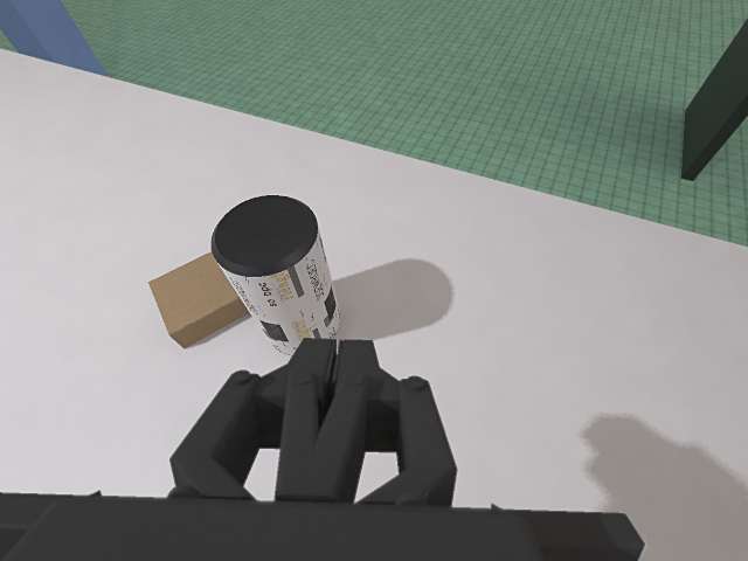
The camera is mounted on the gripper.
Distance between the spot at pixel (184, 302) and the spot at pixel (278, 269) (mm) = 148
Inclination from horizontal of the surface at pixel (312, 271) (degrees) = 90
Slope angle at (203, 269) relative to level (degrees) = 0
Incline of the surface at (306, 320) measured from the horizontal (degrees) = 90
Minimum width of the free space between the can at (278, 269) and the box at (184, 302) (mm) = 5
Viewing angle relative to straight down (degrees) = 35
